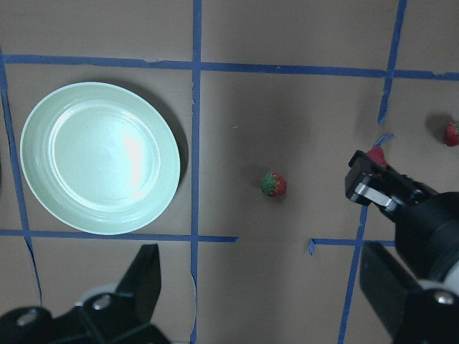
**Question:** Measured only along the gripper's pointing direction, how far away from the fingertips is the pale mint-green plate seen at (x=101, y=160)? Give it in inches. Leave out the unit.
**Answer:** 10.9

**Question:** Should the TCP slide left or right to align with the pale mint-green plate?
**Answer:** left

